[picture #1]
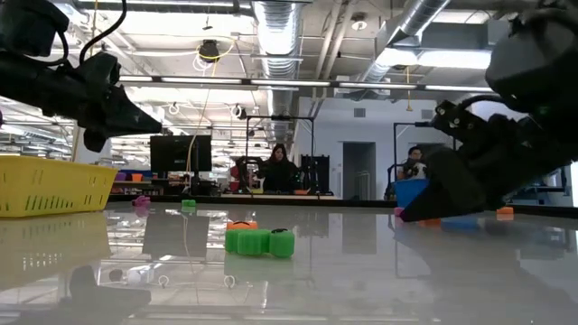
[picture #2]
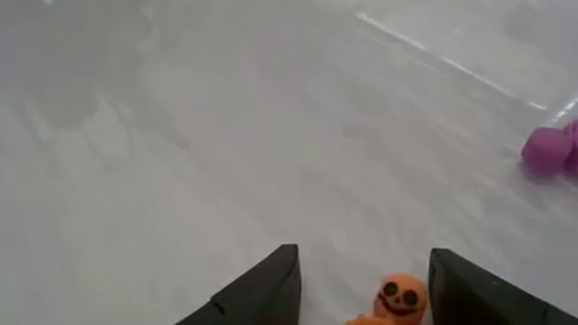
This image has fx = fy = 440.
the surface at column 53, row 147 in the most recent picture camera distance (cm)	15.9
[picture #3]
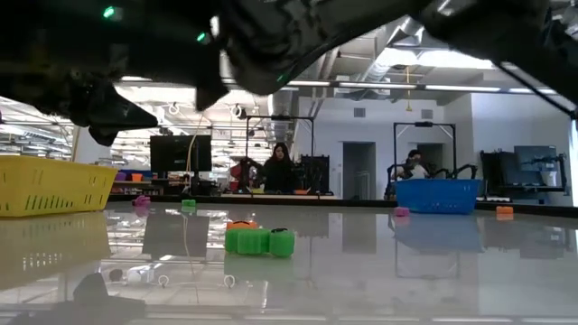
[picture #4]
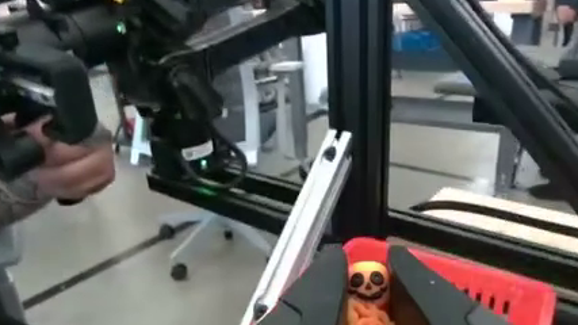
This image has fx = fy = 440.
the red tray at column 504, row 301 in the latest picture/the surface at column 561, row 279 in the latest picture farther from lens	surface at column 561, row 279 in the latest picture
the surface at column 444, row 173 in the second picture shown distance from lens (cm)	13.8
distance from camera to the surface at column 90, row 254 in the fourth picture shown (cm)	197.7
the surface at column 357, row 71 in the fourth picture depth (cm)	28.4
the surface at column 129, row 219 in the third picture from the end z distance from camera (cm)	13.4
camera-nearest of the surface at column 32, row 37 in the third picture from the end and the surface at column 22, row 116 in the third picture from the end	surface at column 22, row 116 in the third picture from the end
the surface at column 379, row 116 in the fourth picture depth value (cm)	29.0
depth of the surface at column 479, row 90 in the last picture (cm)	23.6
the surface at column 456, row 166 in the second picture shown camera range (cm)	14.0
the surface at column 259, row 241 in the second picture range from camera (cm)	12.5
